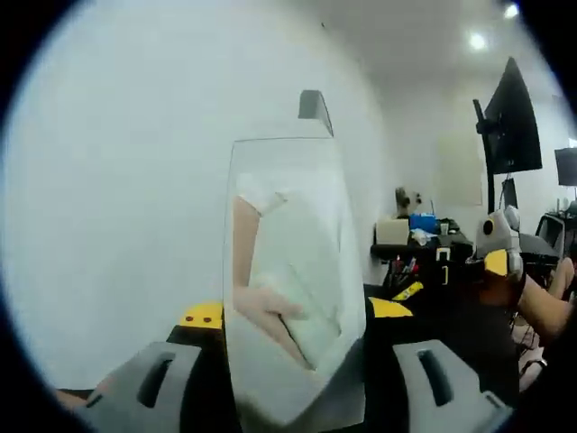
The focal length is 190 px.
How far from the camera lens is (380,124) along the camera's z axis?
1485 millimetres

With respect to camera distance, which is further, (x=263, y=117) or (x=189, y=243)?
(x=263, y=117)

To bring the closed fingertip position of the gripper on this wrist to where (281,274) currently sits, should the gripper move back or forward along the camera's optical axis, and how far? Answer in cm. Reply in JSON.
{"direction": "back", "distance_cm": 4.1}

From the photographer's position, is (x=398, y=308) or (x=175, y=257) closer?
(x=398, y=308)

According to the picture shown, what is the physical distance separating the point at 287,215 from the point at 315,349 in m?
0.065

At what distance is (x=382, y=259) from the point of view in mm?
1080

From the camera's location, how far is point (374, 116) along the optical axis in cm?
134.6

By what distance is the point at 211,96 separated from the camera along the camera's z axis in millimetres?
361

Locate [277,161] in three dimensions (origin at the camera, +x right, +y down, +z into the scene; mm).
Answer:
(-9, -31, 105)

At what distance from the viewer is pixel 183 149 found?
1.066 feet

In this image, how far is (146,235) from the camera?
27.0cm

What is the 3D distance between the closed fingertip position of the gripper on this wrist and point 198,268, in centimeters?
30.3

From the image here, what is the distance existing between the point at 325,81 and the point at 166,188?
867mm

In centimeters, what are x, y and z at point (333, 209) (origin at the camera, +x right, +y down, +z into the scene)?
(2.0, -0.3, 9.4)

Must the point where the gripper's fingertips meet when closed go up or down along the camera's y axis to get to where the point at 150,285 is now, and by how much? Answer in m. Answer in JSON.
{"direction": "down", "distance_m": 0.079}

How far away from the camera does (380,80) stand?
67.25 inches

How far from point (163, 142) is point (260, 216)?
0.339 metres

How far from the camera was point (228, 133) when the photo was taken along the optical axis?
0.409 meters

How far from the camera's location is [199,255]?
0.356 meters

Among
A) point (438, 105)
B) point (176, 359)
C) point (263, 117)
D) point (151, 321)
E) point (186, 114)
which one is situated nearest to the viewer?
point (176, 359)

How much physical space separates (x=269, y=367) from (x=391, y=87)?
8.574 feet

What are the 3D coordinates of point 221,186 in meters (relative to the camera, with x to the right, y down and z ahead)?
(-0.158, -0.067, 0.400)

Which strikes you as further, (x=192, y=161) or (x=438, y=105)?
(x=438, y=105)

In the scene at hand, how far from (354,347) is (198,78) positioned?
20.89 inches

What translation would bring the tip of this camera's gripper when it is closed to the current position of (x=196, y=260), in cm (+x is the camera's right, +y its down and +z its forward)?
(-19.5, 3.9, 22.4)

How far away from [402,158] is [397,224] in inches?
48.29

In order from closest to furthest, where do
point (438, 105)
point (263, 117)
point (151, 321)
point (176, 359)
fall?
point (176, 359), point (151, 321), point (263, 117), point (438, 105)
